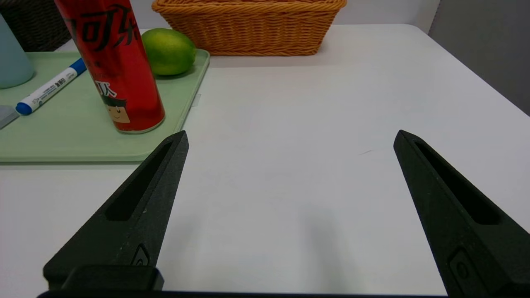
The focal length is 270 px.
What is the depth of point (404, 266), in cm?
18.4
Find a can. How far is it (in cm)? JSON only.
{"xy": [100, 21], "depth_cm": 22.0}
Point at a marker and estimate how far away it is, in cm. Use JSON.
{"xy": [35, 99], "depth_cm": 34.0}
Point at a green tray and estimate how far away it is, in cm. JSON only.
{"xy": [67, 133], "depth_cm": 30.7}
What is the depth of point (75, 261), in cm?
6.0
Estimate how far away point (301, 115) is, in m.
0.32
